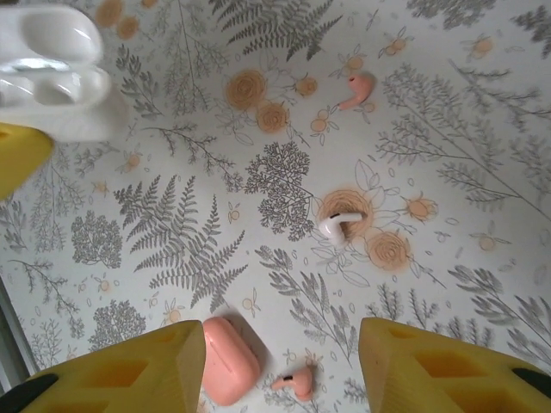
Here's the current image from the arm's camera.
On which side should I place a label so it sits over the coral-pink earbud at (360,83), left or right?
Answer:
right
Suppose the coral-pink earbud at (360,83) gets nudged to the left in the picture; would it end up more centred?
Answer:
yes
